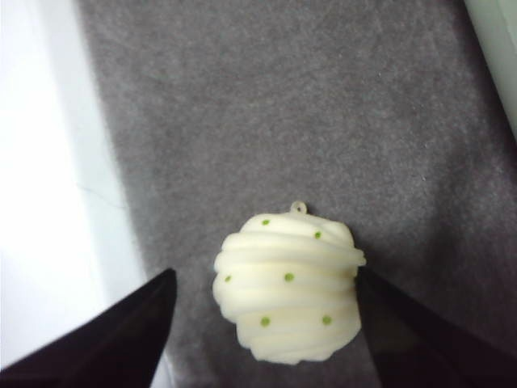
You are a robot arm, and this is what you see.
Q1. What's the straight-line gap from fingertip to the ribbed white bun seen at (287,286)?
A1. 0.4in.

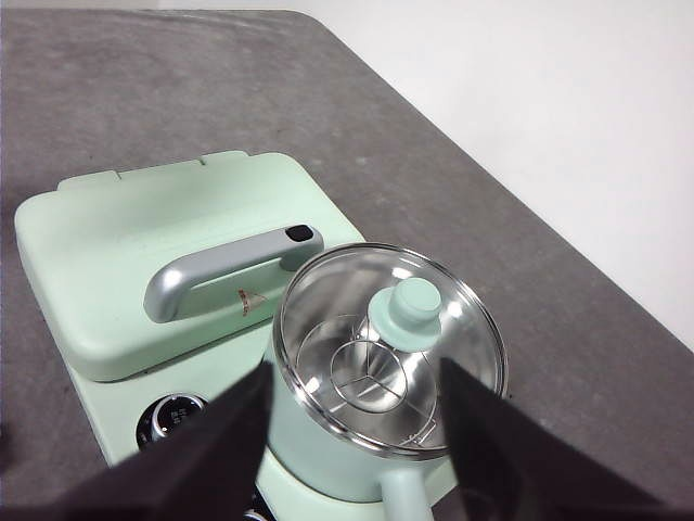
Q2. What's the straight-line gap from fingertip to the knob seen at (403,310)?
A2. 6.4in.

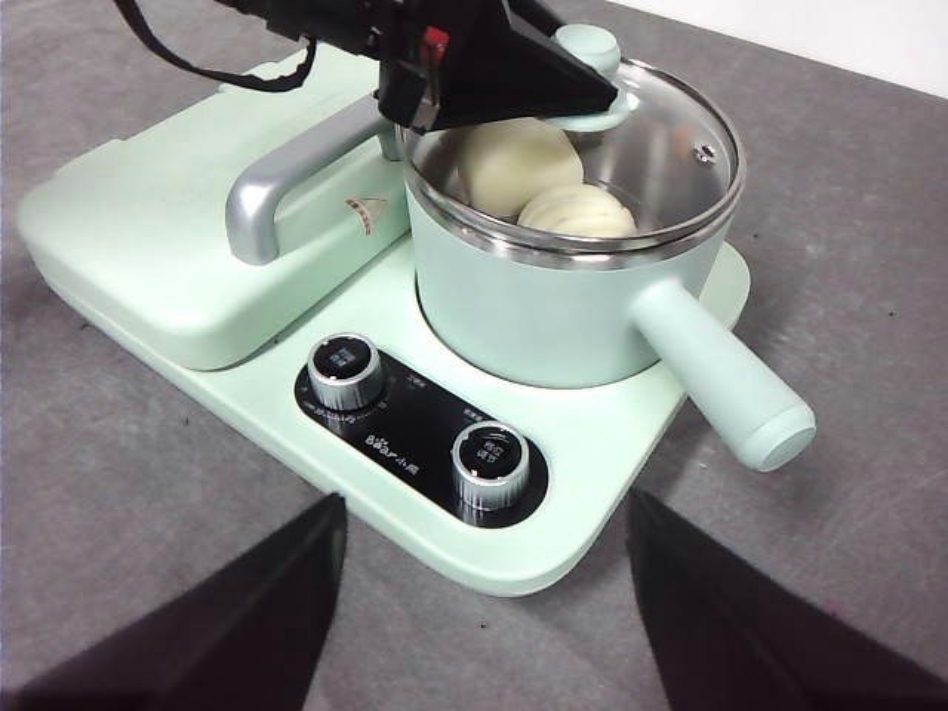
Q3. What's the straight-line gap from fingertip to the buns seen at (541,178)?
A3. 9.8in.

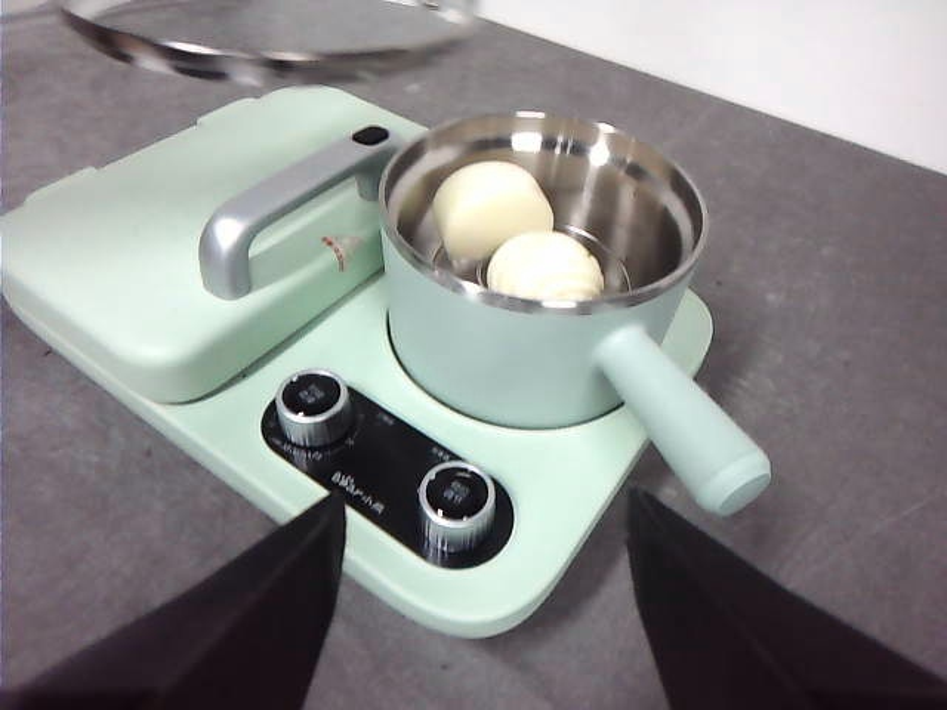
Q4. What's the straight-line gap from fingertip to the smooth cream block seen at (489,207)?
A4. 9.6in.

